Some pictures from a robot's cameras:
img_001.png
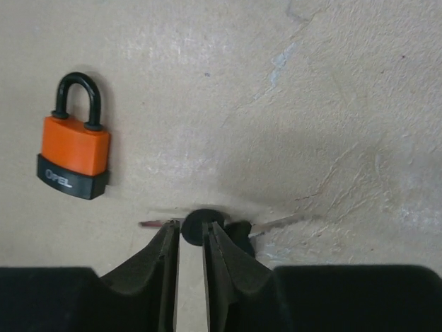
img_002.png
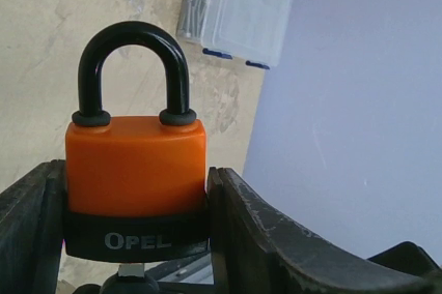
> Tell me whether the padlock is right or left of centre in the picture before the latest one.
left
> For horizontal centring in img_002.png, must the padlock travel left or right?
right
